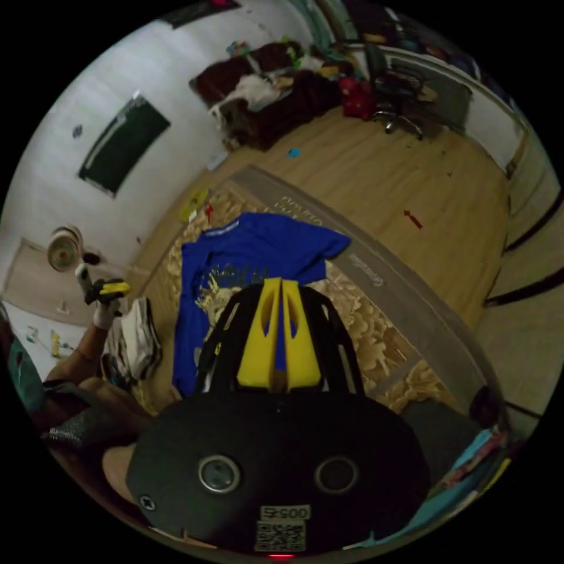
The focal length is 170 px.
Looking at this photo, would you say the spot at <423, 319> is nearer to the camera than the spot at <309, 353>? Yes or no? No
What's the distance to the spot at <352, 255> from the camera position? 45.6 cm
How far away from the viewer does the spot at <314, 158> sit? 124.6 cm
